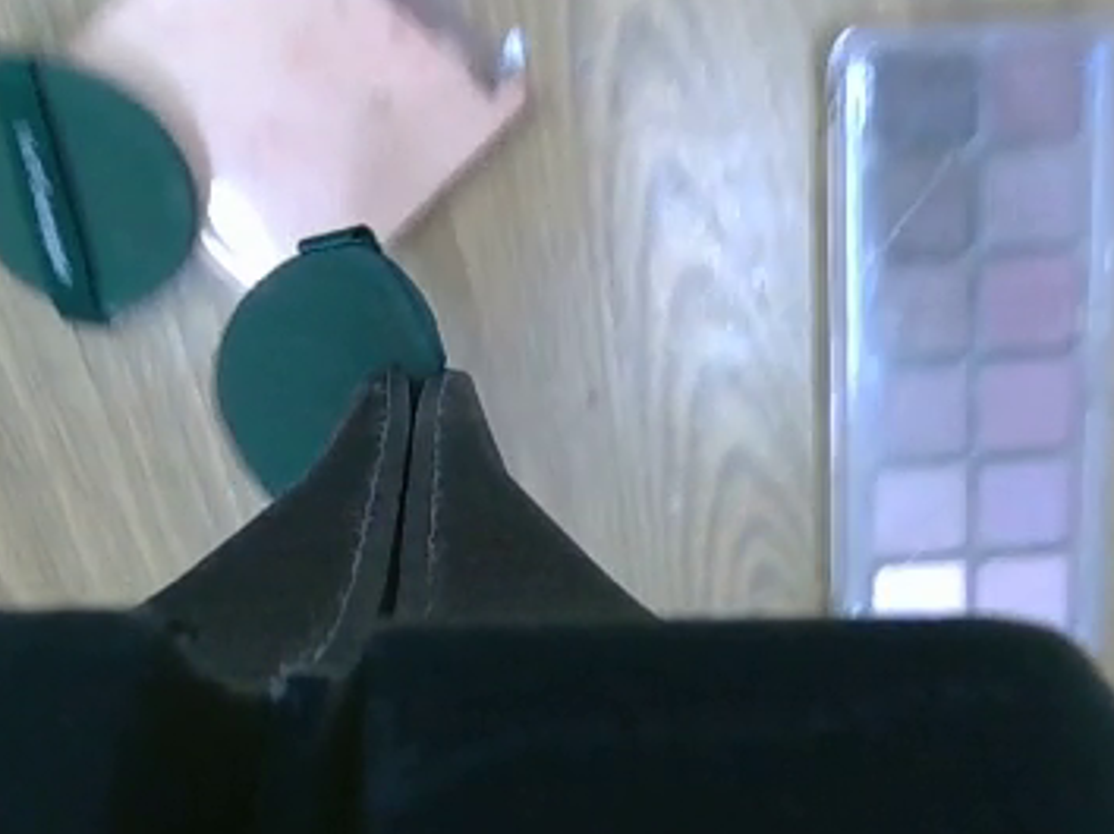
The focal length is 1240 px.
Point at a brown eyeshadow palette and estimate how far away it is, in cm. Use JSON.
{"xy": [970, 133], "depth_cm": 23.1}
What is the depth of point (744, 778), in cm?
3.1
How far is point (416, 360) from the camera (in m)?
0.147
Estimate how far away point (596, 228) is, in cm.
24.1
